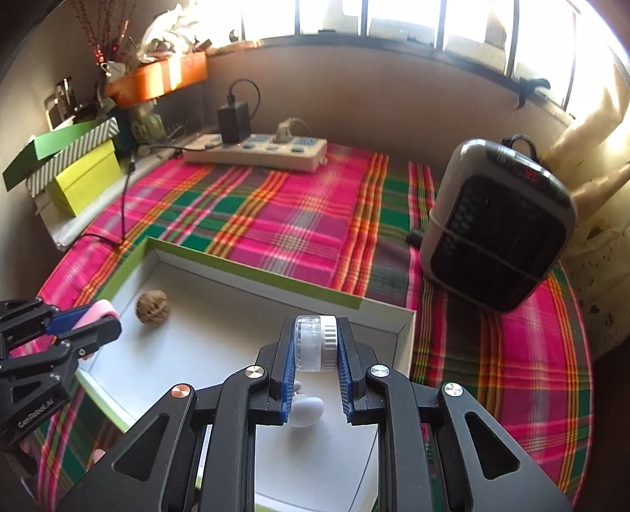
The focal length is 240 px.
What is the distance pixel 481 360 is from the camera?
0.154 meters

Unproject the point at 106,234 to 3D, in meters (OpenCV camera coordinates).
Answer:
(-0.291, -0.042, 0.247)

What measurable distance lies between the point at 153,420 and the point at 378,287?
0.186m

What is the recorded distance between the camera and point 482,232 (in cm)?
14.1

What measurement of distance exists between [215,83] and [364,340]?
2.048 feet

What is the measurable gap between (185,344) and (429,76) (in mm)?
508

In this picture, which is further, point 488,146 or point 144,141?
point 144,141

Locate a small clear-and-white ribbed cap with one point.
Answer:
(315, 343)

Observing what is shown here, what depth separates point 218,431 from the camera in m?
0.047

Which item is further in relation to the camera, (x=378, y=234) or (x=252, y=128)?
(x=252, y=128)

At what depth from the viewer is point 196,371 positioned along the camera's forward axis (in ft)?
0.491

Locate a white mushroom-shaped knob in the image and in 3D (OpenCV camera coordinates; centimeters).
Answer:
[307,410], at (-0.3, 8.1, 11.8)

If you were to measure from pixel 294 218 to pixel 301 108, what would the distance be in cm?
32.4

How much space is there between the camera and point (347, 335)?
0.097 m

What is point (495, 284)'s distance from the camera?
0.153m

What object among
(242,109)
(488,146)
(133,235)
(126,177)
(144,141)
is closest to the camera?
(488,146)

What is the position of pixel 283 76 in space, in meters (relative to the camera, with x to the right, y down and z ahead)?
(-0.062, -0.390, 0.390)

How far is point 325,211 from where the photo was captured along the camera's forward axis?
27.0 centimetres

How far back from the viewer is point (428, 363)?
0.516 ft
